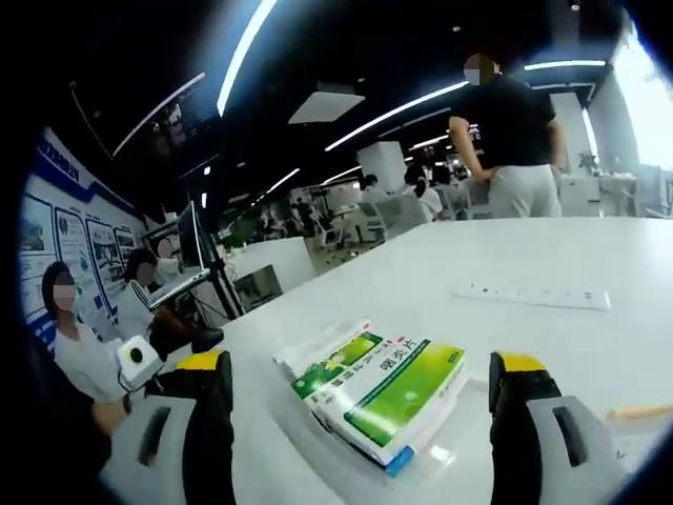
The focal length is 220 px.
depth order point (417,374) vs point (320,94) - farther: point (320,94)
point (281,256) observed depth: 2.008 m
depth of point (391,245): 0.846 m
